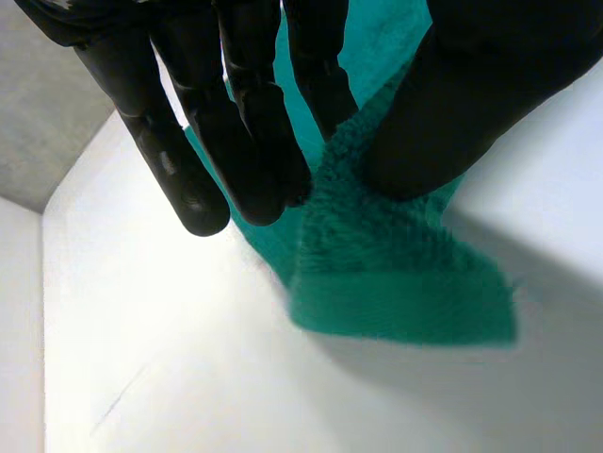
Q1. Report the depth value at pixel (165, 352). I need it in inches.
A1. approx. 10.6 in

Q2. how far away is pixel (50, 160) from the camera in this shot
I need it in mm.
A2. approx. 640 mm

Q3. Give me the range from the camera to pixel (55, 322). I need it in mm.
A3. approx. 418 mm

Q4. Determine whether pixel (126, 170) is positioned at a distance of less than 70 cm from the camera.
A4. yes

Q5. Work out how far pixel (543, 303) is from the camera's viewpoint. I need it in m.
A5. approx. 0.140 m

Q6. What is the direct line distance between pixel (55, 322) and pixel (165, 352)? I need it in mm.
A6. approx. 235 mm

